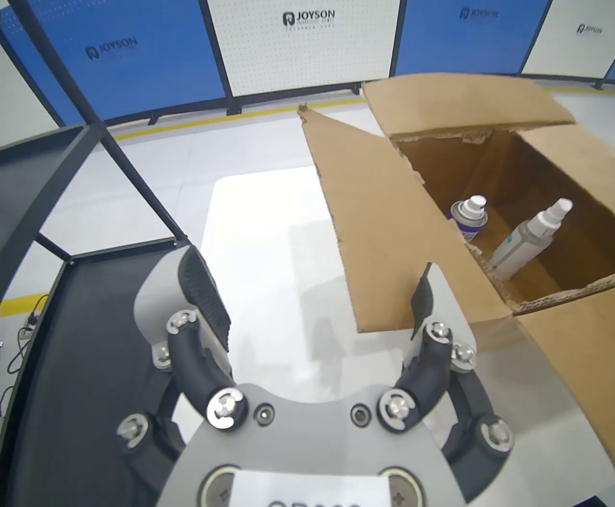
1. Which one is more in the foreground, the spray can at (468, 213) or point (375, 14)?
spray can at (468, 213)
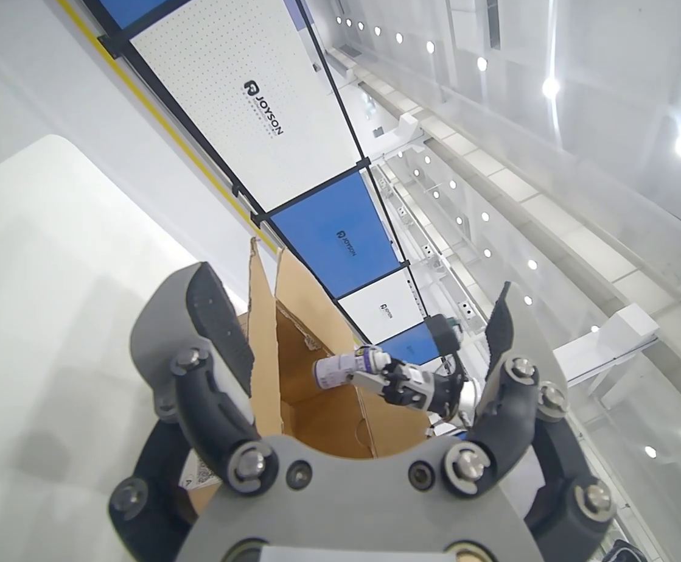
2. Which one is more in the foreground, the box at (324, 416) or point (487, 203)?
box at (324, 416)
